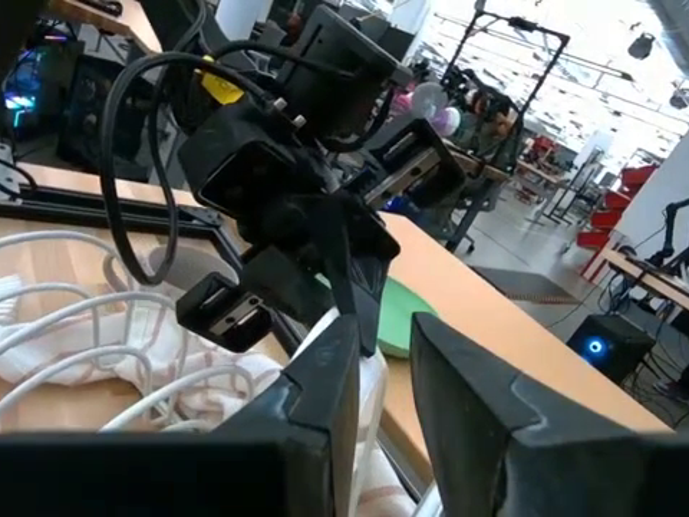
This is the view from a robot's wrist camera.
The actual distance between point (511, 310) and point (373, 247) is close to 101.0 cm.
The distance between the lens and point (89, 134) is 226.9 cm.
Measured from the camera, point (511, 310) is 117.8 cm away.
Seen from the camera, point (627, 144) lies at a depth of 470.7 cm.
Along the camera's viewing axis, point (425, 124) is 24.0 cm out.
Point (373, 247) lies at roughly 26.1 cm from the camera.
